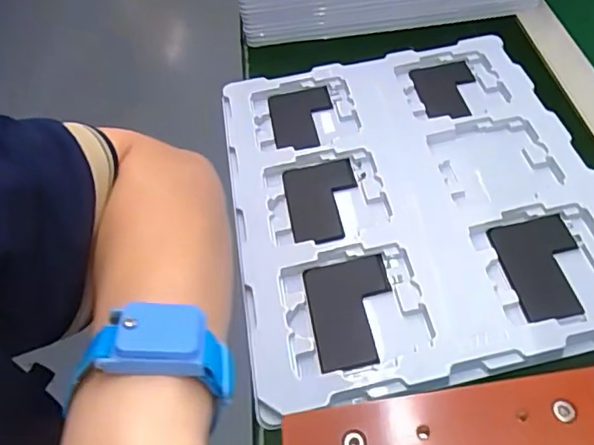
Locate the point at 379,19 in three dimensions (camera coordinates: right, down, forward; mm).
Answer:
(87, -216, 557)

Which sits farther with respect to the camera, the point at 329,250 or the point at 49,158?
the point at 329,250

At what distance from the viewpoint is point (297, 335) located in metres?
0.37

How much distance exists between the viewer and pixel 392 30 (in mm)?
572

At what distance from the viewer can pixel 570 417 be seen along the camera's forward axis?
21.6 centimetres

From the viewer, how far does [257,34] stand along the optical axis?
57.1cm

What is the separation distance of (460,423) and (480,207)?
219 millimetres

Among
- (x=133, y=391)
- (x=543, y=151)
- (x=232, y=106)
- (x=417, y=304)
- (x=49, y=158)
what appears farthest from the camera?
(x=232, y=106)

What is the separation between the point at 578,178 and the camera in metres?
0.40

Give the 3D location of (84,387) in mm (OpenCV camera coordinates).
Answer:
(-76, 59, 212)

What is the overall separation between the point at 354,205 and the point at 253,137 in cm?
11.6

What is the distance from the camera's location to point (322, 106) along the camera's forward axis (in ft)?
1.66

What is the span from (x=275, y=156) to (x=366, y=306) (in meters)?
0.15

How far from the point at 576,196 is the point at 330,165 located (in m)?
0.19

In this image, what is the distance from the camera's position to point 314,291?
15.45 inches

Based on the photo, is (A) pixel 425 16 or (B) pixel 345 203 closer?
(B) pixel 345 203

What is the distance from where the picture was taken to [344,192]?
1.432ft

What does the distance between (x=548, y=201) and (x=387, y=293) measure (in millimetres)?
143

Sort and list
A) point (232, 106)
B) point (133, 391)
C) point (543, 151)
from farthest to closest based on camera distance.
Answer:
point (232, 106)
point (543, 151)
point (133, 391)

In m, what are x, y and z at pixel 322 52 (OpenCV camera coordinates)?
(0.029, -0.189, 0.595)

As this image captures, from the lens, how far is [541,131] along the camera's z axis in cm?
43.8

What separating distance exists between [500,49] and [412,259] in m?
0.26

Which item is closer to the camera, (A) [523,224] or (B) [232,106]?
(A) [523,224]
